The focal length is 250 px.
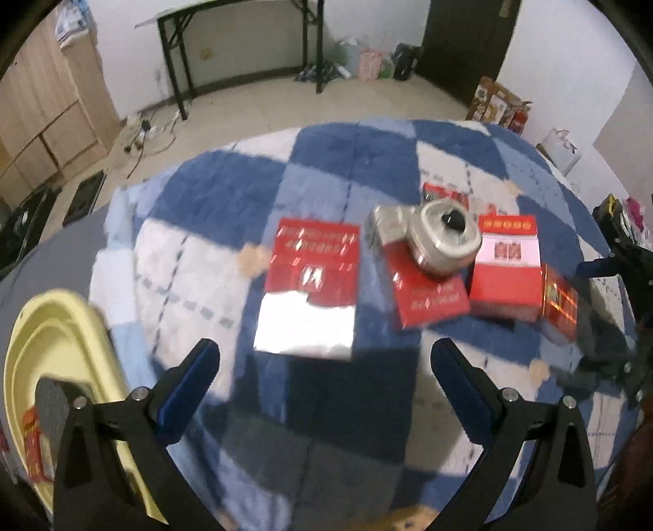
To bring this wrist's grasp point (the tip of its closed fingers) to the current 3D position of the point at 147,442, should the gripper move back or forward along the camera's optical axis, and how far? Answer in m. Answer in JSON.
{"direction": "back", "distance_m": 0.087}

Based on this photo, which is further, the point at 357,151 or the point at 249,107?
the point at 249,107

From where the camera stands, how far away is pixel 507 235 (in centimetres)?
15.6

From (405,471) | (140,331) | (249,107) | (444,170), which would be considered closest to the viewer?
(405,471)

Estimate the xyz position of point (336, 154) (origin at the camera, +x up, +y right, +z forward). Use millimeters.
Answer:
(112, 13, 227)

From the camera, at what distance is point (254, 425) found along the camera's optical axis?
13.5 cm

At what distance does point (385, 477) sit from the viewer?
12.1cm

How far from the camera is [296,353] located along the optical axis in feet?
0.440

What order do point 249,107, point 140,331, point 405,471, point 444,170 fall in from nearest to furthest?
point 405,471 → point 140,331 → point 444,170 → point 249,107

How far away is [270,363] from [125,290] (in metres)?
0.131

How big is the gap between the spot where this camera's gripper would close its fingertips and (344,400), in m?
0.052

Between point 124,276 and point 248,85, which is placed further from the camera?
point 248,85

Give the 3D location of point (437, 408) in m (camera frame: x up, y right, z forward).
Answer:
(-0.096, 0.079, 0.141)

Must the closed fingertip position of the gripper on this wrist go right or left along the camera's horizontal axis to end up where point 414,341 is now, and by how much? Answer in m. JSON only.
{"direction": "right", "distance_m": 0.063}

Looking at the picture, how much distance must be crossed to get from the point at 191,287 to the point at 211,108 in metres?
1.505

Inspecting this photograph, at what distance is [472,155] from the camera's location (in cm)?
24.2

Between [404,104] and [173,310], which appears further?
[404,104]

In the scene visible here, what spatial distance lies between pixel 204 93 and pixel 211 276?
181.5 centimetres

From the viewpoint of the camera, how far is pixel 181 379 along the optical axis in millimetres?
72

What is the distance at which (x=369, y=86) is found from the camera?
54.17 inches

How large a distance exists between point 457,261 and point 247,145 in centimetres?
22.3

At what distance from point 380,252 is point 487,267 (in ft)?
0.262

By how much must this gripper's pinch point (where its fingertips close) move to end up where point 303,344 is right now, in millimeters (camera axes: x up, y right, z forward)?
(-7, -10, 4)

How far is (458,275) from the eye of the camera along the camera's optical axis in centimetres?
16.0

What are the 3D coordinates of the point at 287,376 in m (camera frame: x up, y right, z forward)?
(-0.068, -0.023, 0.149)

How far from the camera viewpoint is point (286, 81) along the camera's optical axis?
53.11 inches

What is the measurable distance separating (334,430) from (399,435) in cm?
4.4
